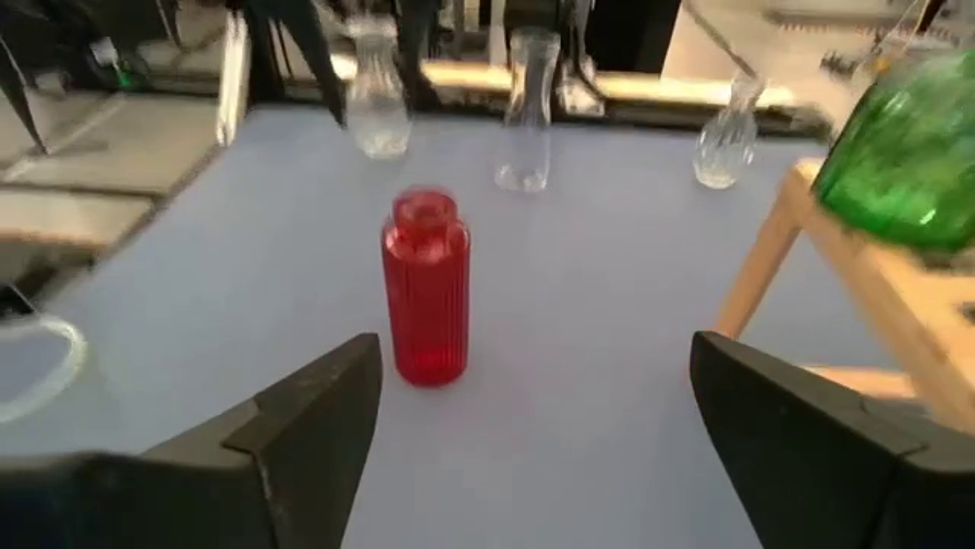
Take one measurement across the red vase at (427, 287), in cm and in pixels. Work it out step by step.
Actual span ≈ 4.8 cm
Edge pixels: (386, 287), (468, 287)
Span in the image = 468 - 386 = 82 px
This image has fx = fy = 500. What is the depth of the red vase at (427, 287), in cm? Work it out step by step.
Distance = focal length · actual span / span in the image = 500 · 4.8 / 82 = 29.3 cm
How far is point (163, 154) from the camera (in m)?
2.205
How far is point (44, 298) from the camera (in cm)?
35.8
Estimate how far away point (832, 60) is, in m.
3.444
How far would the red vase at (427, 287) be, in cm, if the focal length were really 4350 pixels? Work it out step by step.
Distance = focal length · actual span / span in the image = 4350 · 4.8 / 82 = 254.6 cm
